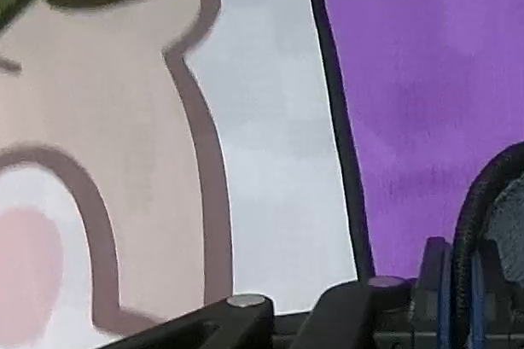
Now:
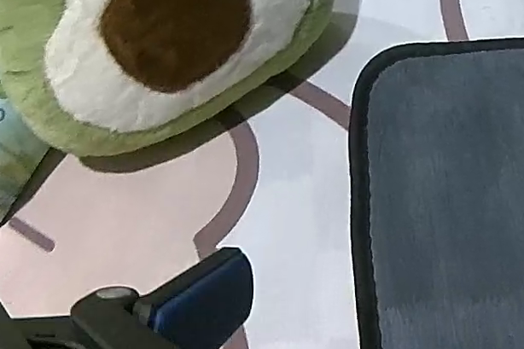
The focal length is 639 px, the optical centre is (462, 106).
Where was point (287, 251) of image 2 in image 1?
[252, 58]
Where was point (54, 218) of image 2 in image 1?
[21, 47]
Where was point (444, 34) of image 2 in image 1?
out of view
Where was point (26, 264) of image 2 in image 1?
out of view
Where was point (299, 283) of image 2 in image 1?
[262, 81]
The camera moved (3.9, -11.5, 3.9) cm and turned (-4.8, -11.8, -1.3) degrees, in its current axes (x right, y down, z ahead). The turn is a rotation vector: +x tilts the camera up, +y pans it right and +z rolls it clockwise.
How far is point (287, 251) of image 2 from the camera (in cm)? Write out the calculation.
Same point in image 1: (252, 58)
Lens distortion: too large to triangulate
Depth: about 27.3 cm
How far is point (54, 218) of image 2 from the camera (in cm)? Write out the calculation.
Same point in image 1: (21, 47)
Lens distortion: too large to triangulate
Depth: about 27.0 cm
